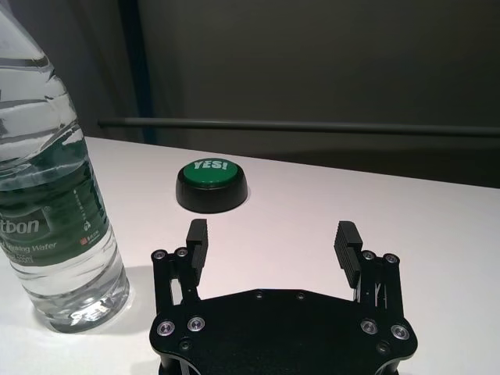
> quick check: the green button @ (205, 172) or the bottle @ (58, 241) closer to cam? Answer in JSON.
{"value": "bottle"}
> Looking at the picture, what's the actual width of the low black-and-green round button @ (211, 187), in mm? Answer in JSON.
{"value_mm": 82}
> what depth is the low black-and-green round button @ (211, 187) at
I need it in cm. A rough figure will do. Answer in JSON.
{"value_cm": 34}
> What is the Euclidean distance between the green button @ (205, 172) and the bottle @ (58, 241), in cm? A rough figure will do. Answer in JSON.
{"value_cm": 19}
